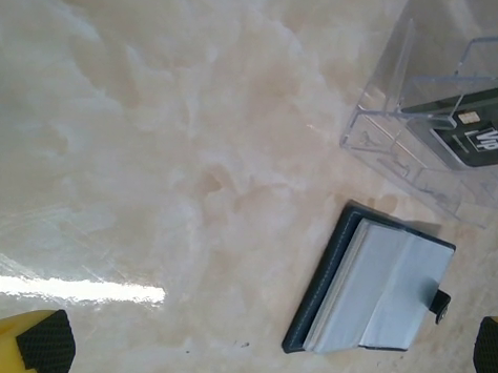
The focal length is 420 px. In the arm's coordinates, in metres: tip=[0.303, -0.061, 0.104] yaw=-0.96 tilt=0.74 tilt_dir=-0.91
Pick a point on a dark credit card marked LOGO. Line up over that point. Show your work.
Dark credit card marked LOGO: pixel (485, 140)
Spot straight below the gripper: (111, 199)
Gap right in the picture ≈ 0.195 m
Gap up in the picture ≈ -0.005 m (as if seen from straight overhead; perspective puts the point's pixel above the landing spot)
Picture right, in the arm's axes = (cos(yaw), sin(yaw)) = (cos(-0.96), sin(-0.96)) = (0.574, -0.819)
Picture up, in the arm's axes = (-sin(yaw), cos(yaw)) = (0.819, 0.574)
Move = gap right × picture right + gap up × picture up = 0.195 × (0.574, -0.819) + (-0.005) × (0.819, 0.574) = (0.108, -0.163) m
New position = tip + move = (0.303, -0.061) + (0.108, -0.163) = (0.411, -0.224) m
Distance to move = √(0.108² + (-0.163)²) = 0.196 m
Lined up already (within 0.02 m)? 0.196 ≥ 0.02, so no
